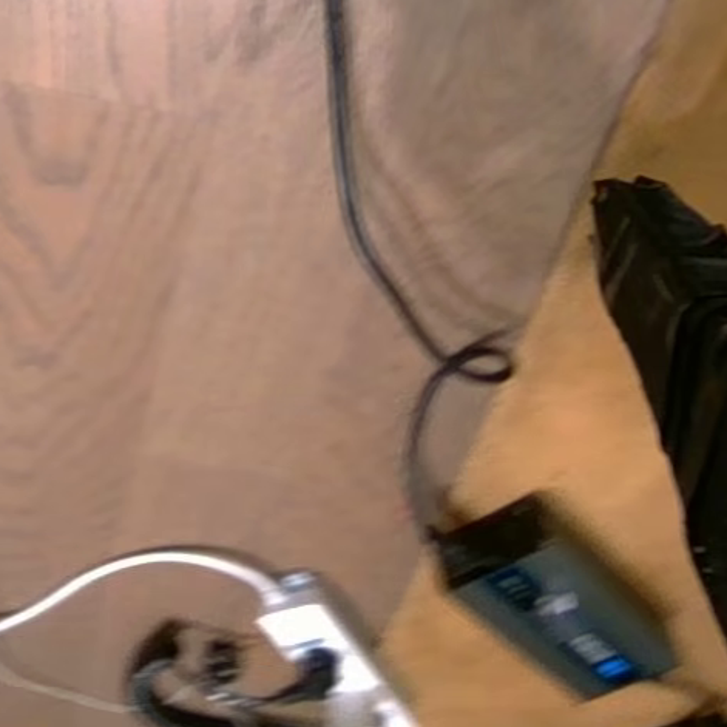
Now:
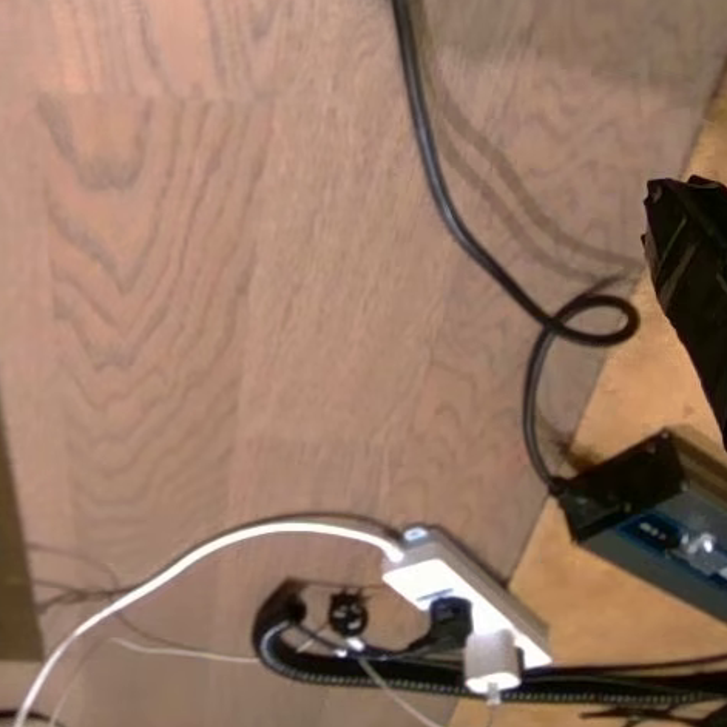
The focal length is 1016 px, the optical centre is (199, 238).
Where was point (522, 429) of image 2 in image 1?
[405, 477]
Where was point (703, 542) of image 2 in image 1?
[562, 604]
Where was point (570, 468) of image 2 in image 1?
[446, 520]
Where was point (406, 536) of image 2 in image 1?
[287, 580]
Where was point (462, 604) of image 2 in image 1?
[332, 655]
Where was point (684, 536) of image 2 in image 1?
[544, 596]
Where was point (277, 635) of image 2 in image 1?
[151, 676]
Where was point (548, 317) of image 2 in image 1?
[441, 357]
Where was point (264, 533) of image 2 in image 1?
[152, 562]
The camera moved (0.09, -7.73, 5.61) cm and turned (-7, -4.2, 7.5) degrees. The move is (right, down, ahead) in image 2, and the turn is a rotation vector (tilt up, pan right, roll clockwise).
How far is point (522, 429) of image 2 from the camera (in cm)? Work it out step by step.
Match in image 1: (405, 477)
Lens distortion: small
Without the rotation = (405, 477) rotated by (7, 4.2, -7.5) degrees = (500, 319)
Shift in y = 319 - 429 = -110 px
Pixels from centre = 319 - 238 = 81 px
Depth = (focal length * move down - pixels from centre * move ahead) / shift = (1016 * (-7.73) - 81 * 5.61) / (-110) = (-7853.68 - 454.41) / (-110) = -8308.09 / (-110) = 75.5 cm
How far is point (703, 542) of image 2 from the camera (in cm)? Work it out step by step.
Match in image 1: (562, 604)
Lens distortion: small
Without the rotation = (562, 604) rotated by (7, 4.2, -7.5) degrees = (672, 424)
Shift in y = 424 - 542 = -118 px
Pixels from centre = 424 - 238 = 186 px
Depth = (focal length * move down - pixels from centre * move ahead) / shift = (1016 * (-7.73) - 186 * 5.61) / (-118) = (-7853.68 - 1043.46) / (-118) = -8897.14 / (-118) = 75.4 cm
